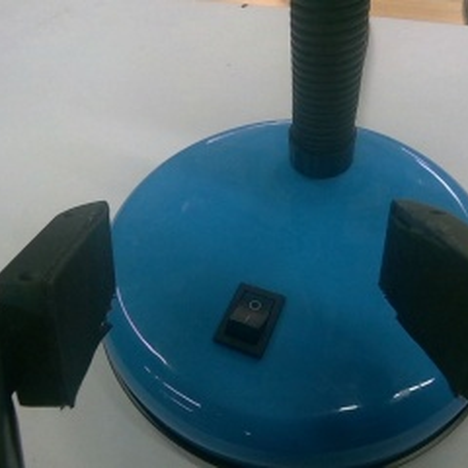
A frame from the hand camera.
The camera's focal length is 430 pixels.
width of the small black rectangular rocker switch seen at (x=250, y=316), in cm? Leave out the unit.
1.5
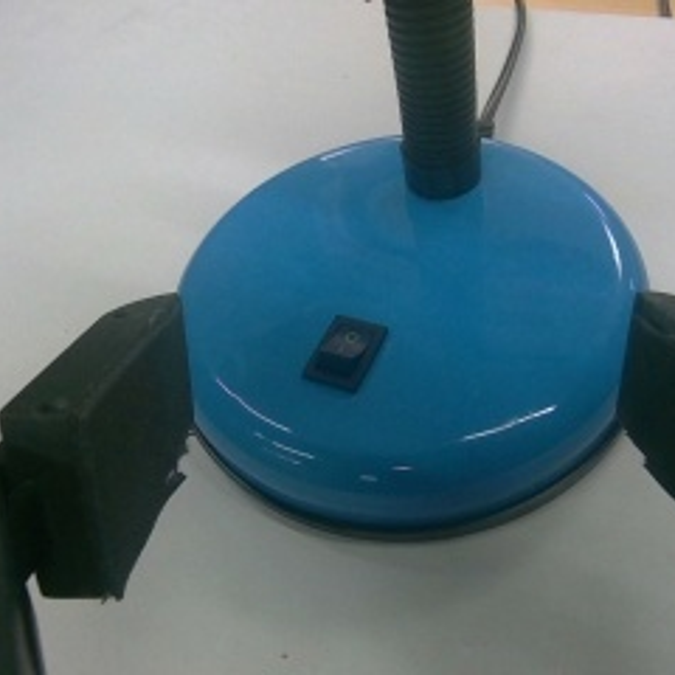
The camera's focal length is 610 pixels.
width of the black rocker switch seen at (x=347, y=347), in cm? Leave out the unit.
1.4
